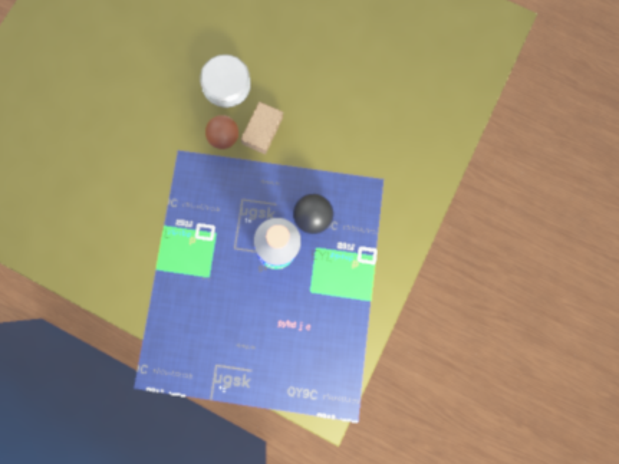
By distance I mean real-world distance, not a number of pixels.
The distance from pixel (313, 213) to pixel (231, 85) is 26.6 cm.
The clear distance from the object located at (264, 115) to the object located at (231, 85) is 3.1 cm.
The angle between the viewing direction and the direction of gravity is 9 deg.
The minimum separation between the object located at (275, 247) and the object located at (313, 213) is 1.5 cm.
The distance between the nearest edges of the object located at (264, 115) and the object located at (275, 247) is 13.3 cm.
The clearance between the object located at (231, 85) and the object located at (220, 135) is 2.7 cm.
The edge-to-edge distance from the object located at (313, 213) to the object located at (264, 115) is 10.3 cm.
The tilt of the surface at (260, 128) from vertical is 90 deg.
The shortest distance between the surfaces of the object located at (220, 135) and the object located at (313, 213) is 14.6 cm.
